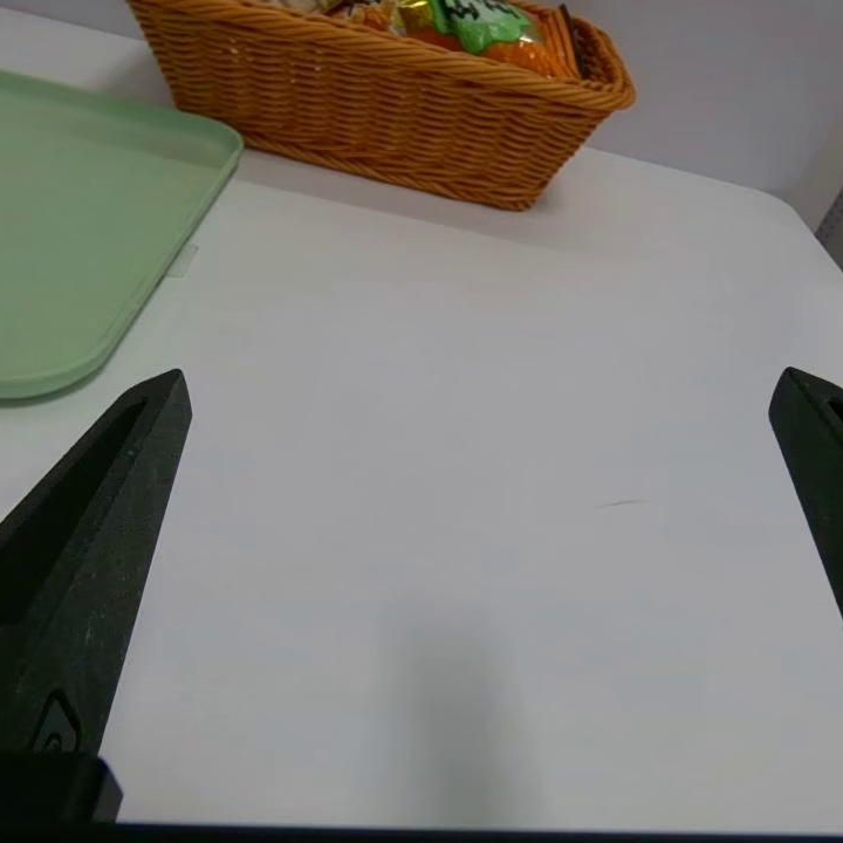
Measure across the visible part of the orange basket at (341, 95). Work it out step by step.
Real size ≈ 24.9 cm
Edges: (172, 92), (605, 117)
Size in pixels = √((605 − 172)² + (117 − 92)²) = 434 px
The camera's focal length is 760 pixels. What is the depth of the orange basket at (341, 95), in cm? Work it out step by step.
Distance from the camera = focal length × real size ÷ size in pixels = 760 × 24.9 ÷ 434 = 43.6 cm
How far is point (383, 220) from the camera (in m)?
0.424
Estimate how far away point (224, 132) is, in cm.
44.2
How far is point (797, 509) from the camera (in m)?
0.305
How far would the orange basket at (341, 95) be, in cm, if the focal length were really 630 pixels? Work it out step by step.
Distance from the camera = focal length × real size ÷ size in pixels = 630 × 24.9 ÷ 434 = 36.1 cm
